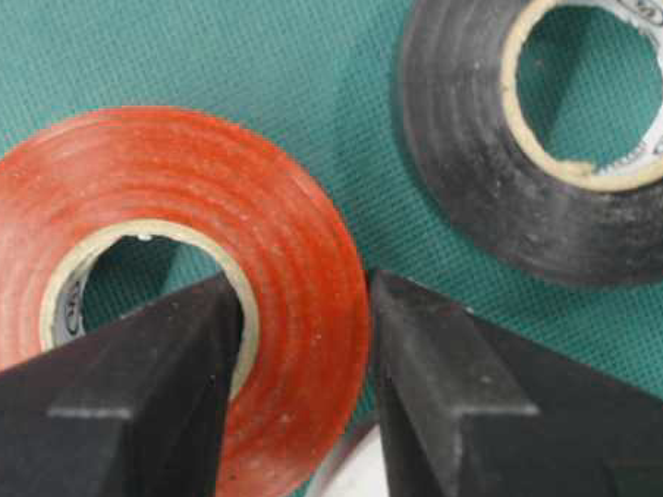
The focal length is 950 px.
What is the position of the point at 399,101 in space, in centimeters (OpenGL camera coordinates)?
(1.1, 2.4, -15.7)

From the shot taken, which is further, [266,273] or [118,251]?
[118,251]

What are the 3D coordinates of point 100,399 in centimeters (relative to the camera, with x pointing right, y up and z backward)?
(-2.2, -1.5, -9.1)

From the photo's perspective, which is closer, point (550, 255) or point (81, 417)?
point (81, 417)

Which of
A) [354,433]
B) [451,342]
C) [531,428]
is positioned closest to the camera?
[531,428]

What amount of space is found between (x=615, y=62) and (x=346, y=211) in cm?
5.6

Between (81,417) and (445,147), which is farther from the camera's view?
(445,147)

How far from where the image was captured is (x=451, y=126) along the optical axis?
0.516 feet

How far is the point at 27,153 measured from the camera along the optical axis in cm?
14.6

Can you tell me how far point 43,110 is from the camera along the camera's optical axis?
171 millimetres

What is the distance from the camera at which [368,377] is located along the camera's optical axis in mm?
175

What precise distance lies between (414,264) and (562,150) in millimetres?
34

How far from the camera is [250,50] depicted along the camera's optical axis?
0.171 metres

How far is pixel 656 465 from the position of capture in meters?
0.080

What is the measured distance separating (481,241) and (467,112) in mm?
21

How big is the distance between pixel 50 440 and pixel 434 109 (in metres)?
0.094

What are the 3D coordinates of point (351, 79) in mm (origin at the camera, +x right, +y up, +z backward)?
(4, 31, -173)

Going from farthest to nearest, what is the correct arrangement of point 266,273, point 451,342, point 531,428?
point 266,273
point 451,342
point 531,428

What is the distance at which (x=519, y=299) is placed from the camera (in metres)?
0.179

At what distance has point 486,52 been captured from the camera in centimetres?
15.6

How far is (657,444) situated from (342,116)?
0.104m

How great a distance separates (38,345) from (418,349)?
6.6cm

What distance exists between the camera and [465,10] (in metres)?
0.155
